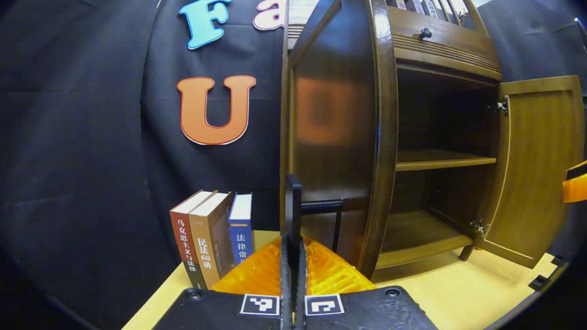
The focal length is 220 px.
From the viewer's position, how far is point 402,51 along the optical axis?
305 millimetres

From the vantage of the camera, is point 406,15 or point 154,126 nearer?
point 406,15

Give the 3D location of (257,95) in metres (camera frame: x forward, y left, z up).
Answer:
(0.747, 0.134, 0.285)

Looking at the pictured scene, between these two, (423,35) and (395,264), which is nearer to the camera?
(423,35)

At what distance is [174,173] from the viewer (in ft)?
2.533

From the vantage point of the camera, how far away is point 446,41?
298 mm

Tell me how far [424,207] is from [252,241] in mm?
672

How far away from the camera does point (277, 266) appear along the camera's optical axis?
10.6cm

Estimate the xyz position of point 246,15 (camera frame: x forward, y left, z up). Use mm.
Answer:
(669, 194, 675)

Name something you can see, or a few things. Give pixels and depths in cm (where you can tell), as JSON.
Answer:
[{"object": "shoe cabinet", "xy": [442, 99], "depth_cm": 58.7}, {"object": "table", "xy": [464, 297]}]

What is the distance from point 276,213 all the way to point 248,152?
0.299 m

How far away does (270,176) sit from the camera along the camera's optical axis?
0.814 meters

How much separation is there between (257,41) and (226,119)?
36.4 cm

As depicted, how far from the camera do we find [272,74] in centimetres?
73.7

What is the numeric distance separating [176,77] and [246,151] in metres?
0.431

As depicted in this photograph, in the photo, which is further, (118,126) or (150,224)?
(150,224)

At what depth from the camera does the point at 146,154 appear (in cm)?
71.3

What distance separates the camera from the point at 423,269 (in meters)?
0.457
